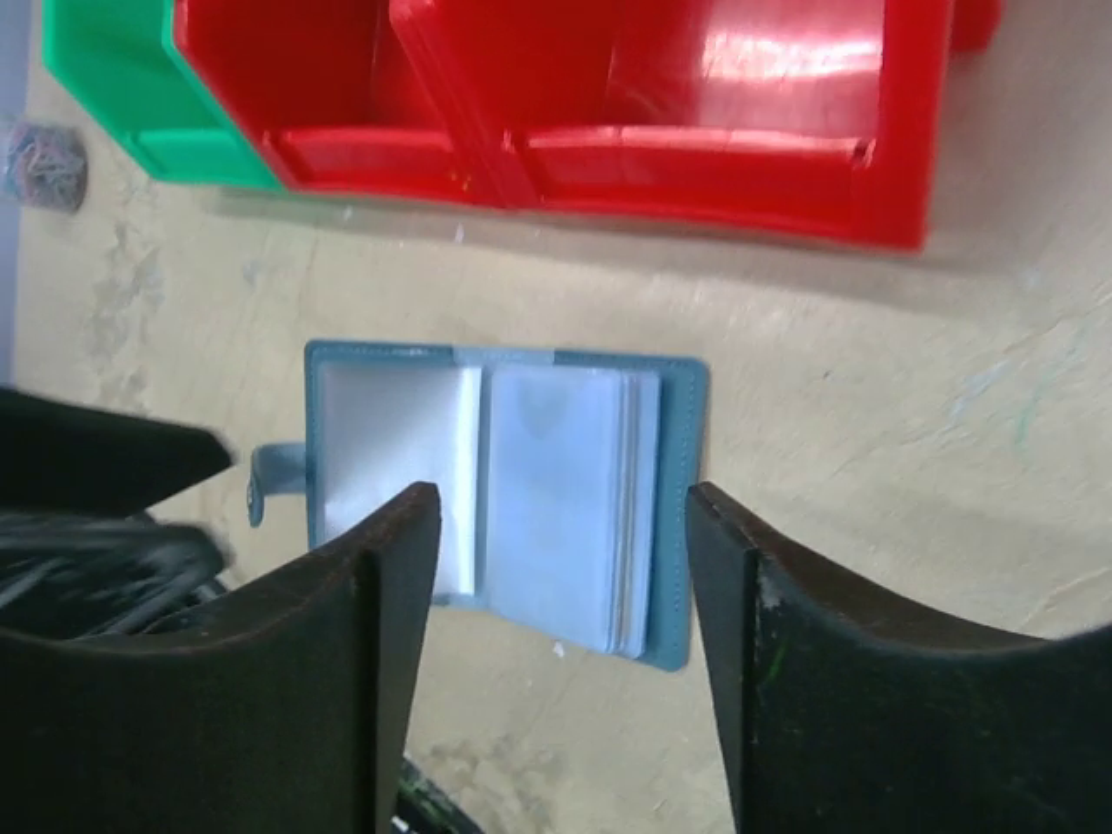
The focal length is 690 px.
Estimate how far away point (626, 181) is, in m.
0.182
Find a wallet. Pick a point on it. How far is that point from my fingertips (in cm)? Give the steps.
Where the fingertips would meet: pixel (562, 498), depth: about 15.0 cm
Wallet: pixel (562, 456), depth: about 23.0 cm
Forward = object depth - fingertip depth = 23.0 - 15.0 = 8.0 cm
Right of the fingertips: about -0.1 cm
Down from the fingertips: about -0.6 cm
Distance = sqrt(forward^2 + right^2 + down^2) = sqrt(8.0^2 + (-0.1)^2 + (-0.6)^2) = 8.0 cm
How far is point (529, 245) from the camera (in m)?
0.250
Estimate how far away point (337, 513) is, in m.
0.261
